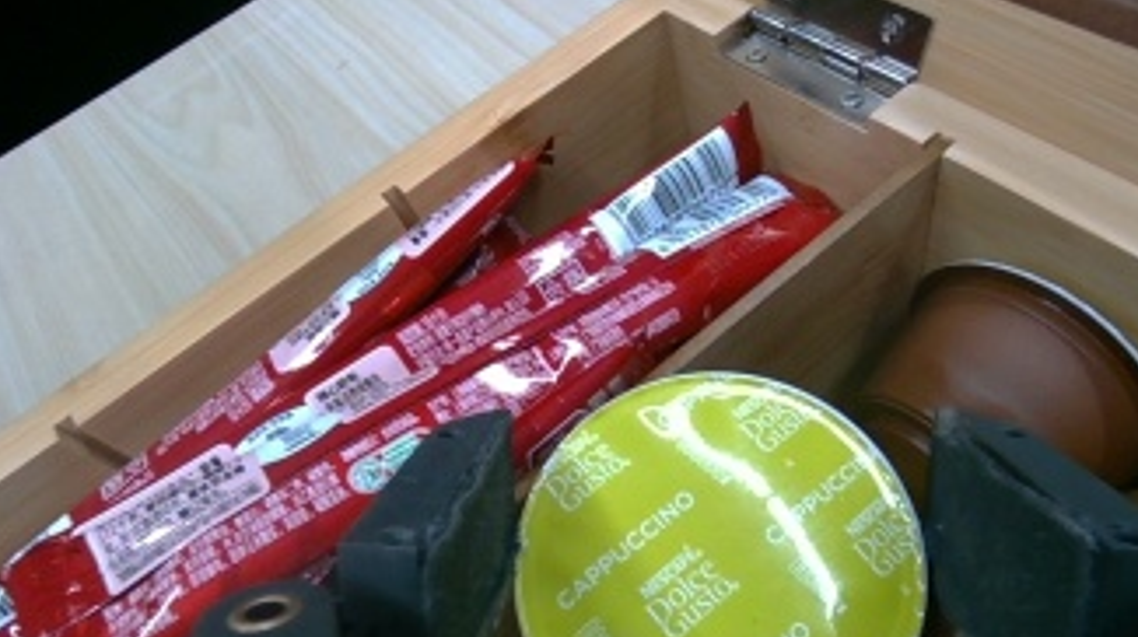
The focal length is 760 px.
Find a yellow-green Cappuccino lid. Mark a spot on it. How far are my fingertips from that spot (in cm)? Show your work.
Where the fingertips would meet: at (713, 456), depth ≈ 11.2 cm
Yellow-green Cappuccino lid: at (723, 575), depth ≈ 8.9 cm
Forward = object depth − fingertip depth = 8.9 − 11.2 = -2.3 cm
Right of the fingertips ≈ -0.1 cm
Down from the fingertips ≈ 1.2 cm
Distance = √(forward² + right² + down²) = √((-2.3)² + (-0.1)² + 1.2²) = 2.6 cm
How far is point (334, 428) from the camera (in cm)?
11.5
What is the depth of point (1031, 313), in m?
0.121
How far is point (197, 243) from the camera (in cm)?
26.8
